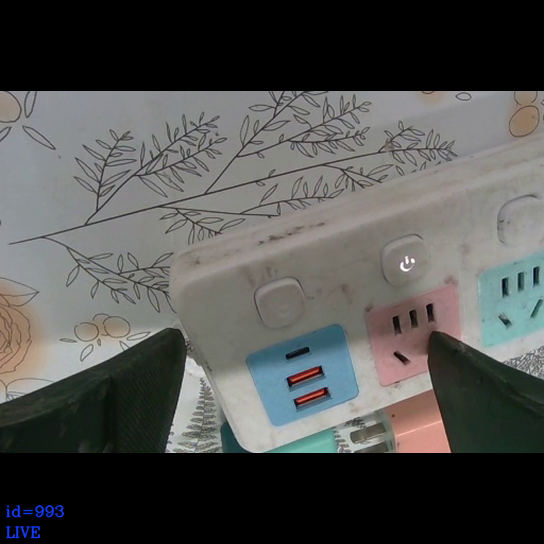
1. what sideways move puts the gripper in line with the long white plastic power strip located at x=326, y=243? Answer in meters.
right: 0.006
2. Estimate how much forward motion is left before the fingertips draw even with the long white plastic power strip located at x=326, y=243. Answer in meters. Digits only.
0.009
